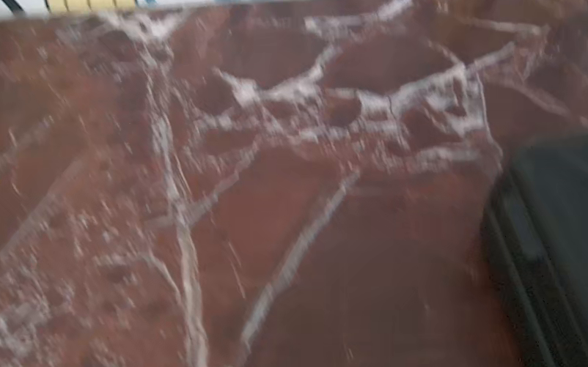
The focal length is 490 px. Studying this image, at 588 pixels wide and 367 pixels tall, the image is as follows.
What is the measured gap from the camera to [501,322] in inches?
9.10

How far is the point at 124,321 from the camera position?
244 mm

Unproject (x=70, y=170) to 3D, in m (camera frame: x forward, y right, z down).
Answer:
(0.300, -0.133, -0.008)

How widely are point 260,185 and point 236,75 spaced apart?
0.300 feet

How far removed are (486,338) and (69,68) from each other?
1.023 feet

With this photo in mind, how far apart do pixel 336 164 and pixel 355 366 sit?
11.1 centimetres

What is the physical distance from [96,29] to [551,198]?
33.0 centimetres

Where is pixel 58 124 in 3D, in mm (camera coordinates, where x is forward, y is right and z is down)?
(322, -150, -36)

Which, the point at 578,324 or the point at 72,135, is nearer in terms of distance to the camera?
the point at 578,324

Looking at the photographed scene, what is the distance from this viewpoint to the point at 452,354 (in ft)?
0.736

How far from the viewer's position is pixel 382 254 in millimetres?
256

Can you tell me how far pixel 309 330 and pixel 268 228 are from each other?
2.28 inches

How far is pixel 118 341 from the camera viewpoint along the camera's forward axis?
0.238 meters

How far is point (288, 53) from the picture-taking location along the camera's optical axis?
0.350m

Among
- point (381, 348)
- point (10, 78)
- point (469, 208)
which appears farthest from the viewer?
point (10, 78)

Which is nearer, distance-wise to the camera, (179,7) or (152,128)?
(152,128)

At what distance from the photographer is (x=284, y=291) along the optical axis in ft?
0.812

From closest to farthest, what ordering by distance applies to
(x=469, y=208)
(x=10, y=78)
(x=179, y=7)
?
(x=469, y=208), (x=10, y=78), (x=179, y=7)

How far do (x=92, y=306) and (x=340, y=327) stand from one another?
12.3 cm

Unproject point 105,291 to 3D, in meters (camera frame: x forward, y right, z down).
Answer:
(0.253, -0.094, 0.050)

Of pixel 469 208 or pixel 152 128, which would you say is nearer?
pixel 469 208

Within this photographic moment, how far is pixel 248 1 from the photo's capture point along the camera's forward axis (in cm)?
38.9

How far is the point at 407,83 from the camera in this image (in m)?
0.327
